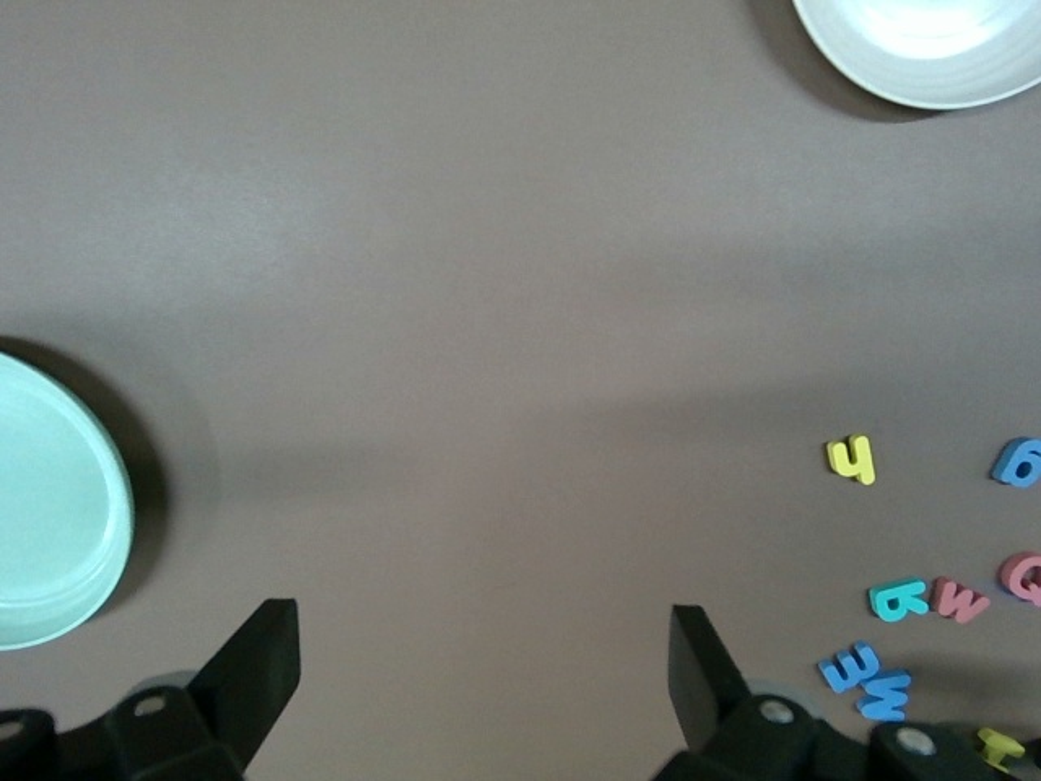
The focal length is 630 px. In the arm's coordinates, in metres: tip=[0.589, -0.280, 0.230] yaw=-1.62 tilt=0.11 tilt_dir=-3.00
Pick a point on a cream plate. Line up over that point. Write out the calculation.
Cream plate: at (927, 39)
Where the gripper would land: (500, 421)
Offset right in the image ≈ 0.242 m
Offset up in the image ≈ 0.214 m
Image right, in the arm's axes = (cos(yaw), sin(yaw)) = (cos(-1.62), sin(-1.62)) = (-0.049, -0.999)
Image up, in the arm's axes = (-sin(yaw), cos(yaw)) = (0.999, -0.049)
Move = offset right · image right + offset up · image up = 0.242 · (-0.049, -0.999) + 0.214 · (0.999, -0.049) = (0.202, -0.252) m
Goal = tip + move = (0.589, -0.280) + (0.202, -0.252) = (0.791, -0.532) m
Distance to move = √(0.202² + (-0.252)²) = 0.323 m
Lined up before moving (within 0.02 m)? 0.323 ≥ 0.02, so no
